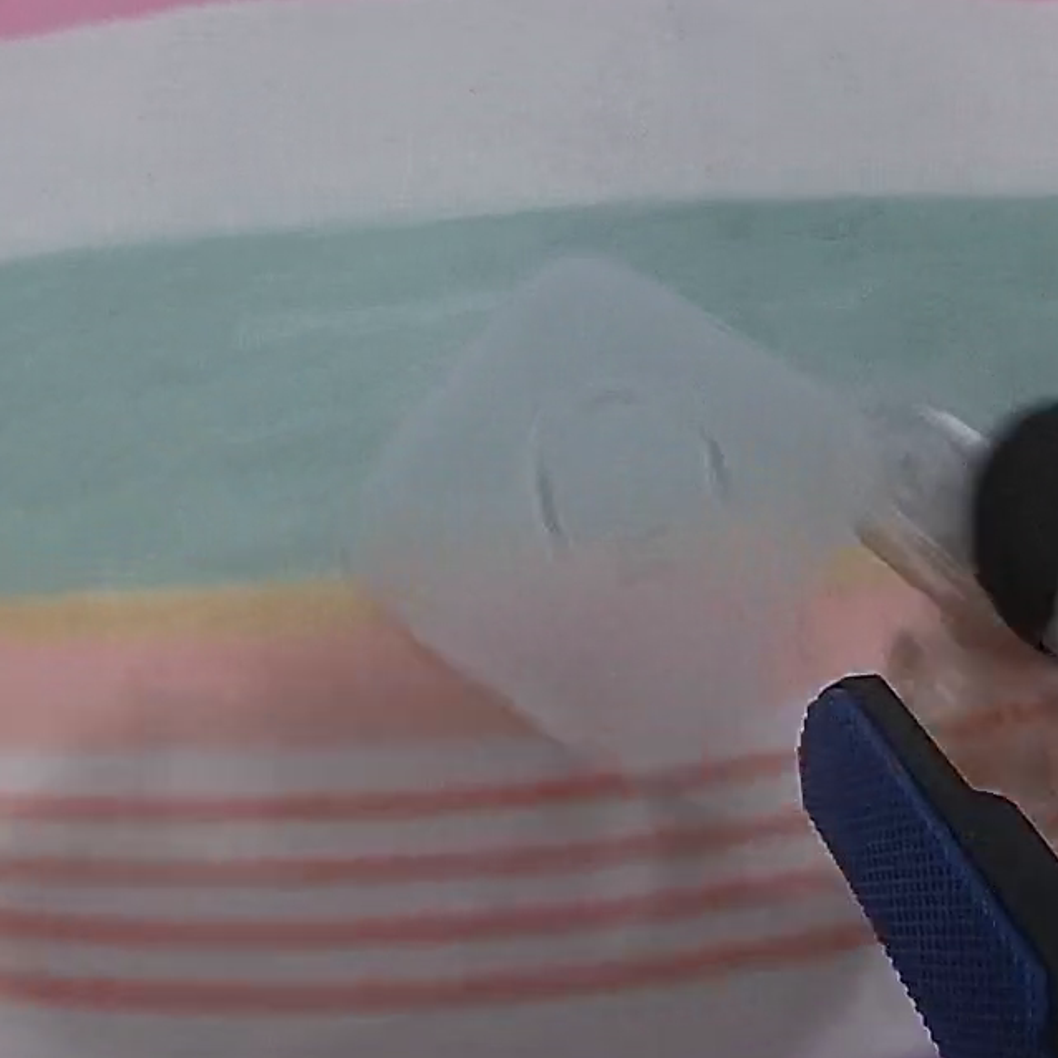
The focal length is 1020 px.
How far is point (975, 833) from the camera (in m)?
0.070
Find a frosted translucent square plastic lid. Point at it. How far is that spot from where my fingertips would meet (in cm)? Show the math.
Where the fingertips would meet: pixel (376, 665), depth ~ 13.1 cm
Frosted translucent square plastic lid: pixel (609, 511), depth ~ 16.3 cm
Forward = object depth - fingertip depth = 16.3 - 13.1 = 3.2 cm
Right of the fingertips ~ 3.8 cm
Down from the fingertips ~ -1.6 cm
Total distance = sqrt(forward**2 + right**2 + down**2) = sqrt(3.2**2 + 3.8**2 + (-1.6)**2) = 5.2 cm
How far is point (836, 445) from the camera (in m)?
0.165
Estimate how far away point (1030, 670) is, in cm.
14.5
